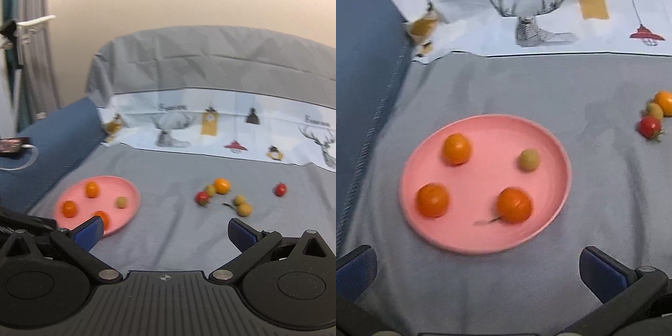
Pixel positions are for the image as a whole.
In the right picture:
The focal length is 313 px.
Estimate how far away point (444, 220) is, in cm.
35.5
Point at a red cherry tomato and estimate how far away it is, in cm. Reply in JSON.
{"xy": [650, 126], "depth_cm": 38.0}
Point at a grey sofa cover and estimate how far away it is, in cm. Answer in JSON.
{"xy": [497, 94], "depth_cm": 49.0}
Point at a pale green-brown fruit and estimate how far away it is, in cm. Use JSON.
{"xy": [528, 160], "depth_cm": 37.5}
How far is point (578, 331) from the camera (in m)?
0.063
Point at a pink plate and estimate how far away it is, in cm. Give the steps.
Position in the image: (556, 187)
Endpoints: (402, 212), (567, 155)
Size in the image = sqrt((567 - 402)^2 + (212 - 155)^2) = 175 px
Actual size ≈ 20.5 cm
Distance from the camera = focal length * actual size / size in the image = 313 * 20.5 / 175 = 36.7 cm
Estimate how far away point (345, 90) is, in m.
0.376
